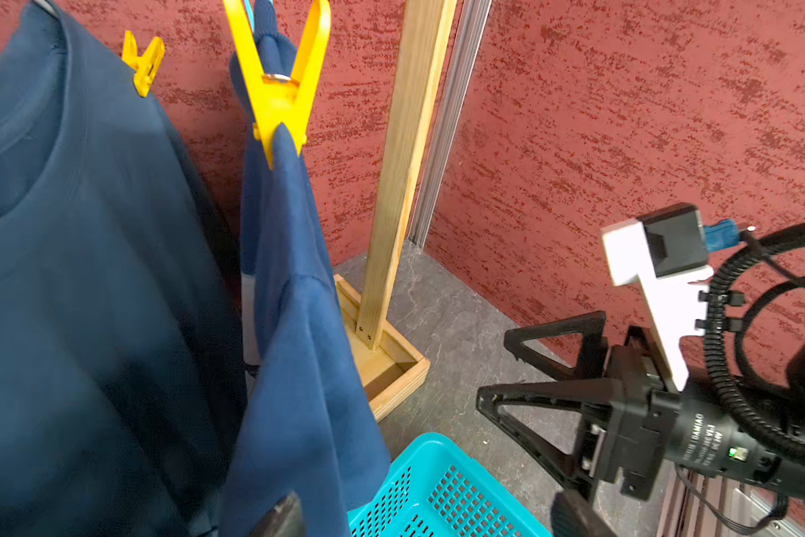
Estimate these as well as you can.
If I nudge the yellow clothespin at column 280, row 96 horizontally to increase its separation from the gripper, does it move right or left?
Left.
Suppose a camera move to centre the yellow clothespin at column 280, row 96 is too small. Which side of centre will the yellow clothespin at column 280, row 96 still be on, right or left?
Left.
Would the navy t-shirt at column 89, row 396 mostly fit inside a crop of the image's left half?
Yes.
